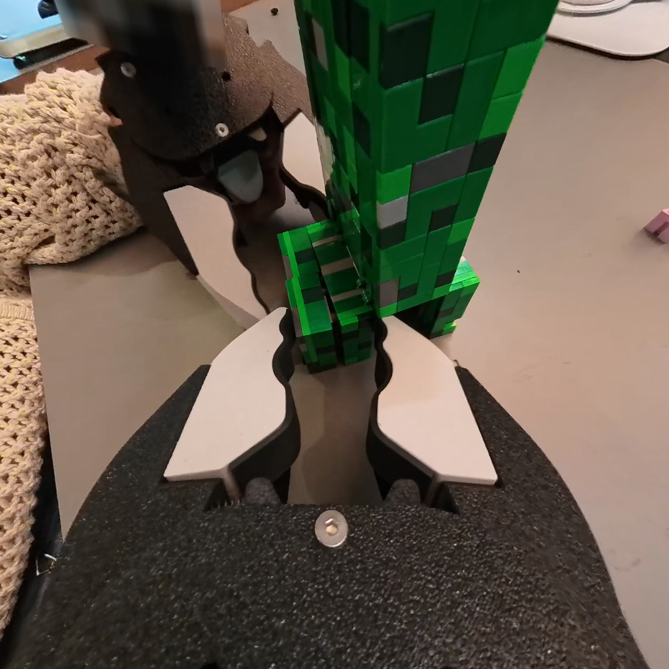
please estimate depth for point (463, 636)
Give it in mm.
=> 39 mm
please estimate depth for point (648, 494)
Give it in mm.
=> 121 mm
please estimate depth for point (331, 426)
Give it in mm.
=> 150 mm
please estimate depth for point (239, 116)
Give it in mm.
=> 133 mm
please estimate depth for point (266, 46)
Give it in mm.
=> 135 mm
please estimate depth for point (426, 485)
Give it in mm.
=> 63 mm
